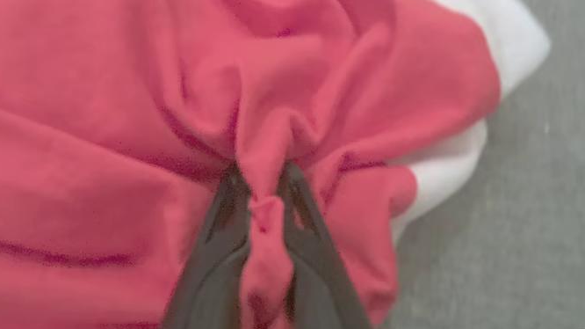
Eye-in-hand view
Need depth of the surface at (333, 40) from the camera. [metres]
0.107 metres

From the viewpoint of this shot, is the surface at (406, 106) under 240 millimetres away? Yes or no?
yes

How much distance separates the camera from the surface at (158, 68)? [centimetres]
9.5 centimetres

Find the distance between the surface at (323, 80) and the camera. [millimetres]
102 millimetres

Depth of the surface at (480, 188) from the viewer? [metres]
0.113 metres

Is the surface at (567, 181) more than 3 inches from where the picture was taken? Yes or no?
yes

